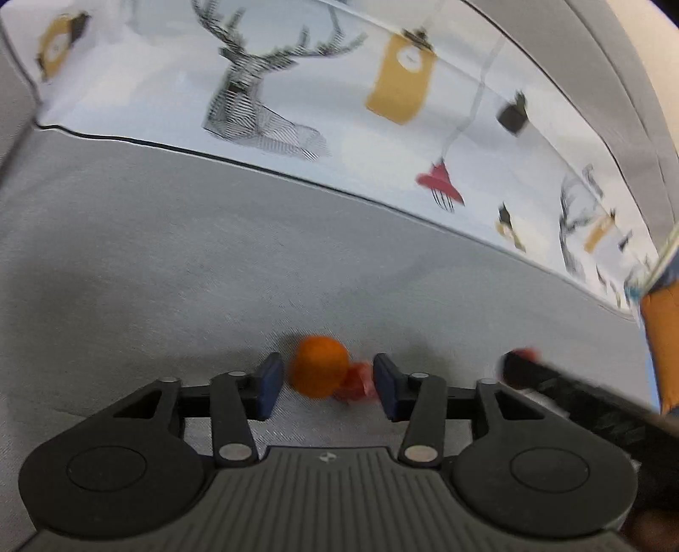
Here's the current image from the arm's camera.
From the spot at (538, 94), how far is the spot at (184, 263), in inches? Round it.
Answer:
They're about 19 inches apart.
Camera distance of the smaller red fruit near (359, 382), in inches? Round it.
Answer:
That's 6 inches.
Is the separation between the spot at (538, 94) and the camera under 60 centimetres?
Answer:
Yes
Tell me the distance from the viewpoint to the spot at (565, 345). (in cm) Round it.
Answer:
It's about 37 centimetres away.
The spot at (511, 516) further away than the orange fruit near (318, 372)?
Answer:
No
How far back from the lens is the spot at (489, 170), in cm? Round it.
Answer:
Looks like 39 centimetres.
